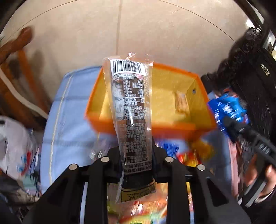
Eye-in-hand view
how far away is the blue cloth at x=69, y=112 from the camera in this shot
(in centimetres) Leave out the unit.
31.0
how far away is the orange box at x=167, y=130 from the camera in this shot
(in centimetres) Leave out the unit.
23.2
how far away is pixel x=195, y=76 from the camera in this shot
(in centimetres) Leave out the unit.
33.7
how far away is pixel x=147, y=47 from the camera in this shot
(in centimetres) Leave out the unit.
34.3
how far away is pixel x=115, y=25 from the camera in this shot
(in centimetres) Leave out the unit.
25.3
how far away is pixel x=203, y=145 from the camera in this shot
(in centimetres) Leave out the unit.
26.7
